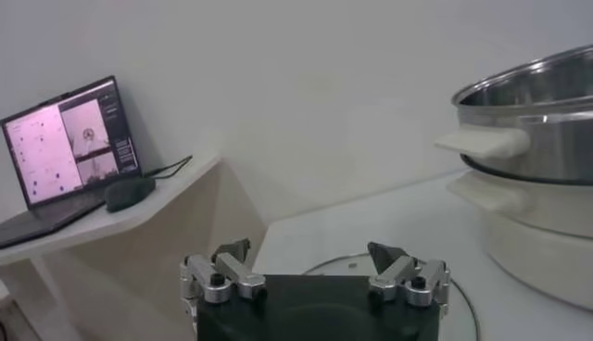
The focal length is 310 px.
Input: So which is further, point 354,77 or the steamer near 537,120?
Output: Point 354,77.
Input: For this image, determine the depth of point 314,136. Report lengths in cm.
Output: 70.9 cm.
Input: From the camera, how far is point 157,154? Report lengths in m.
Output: 0.774 m.
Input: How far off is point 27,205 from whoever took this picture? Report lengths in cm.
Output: 80.6 cm.
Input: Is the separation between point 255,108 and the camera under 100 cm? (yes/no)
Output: Yes.
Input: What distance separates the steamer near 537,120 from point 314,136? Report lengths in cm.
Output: 47.8 cm.
